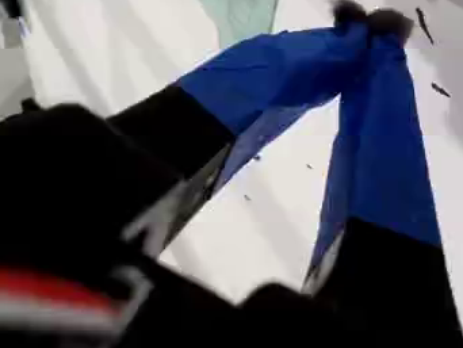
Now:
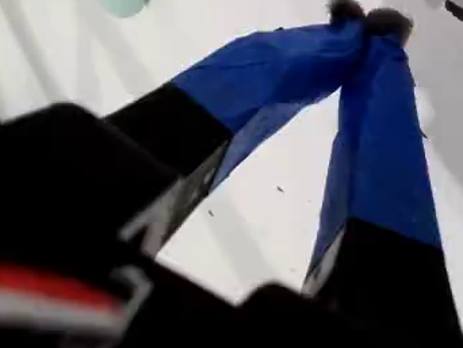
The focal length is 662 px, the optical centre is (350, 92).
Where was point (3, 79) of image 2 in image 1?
[46, 86]
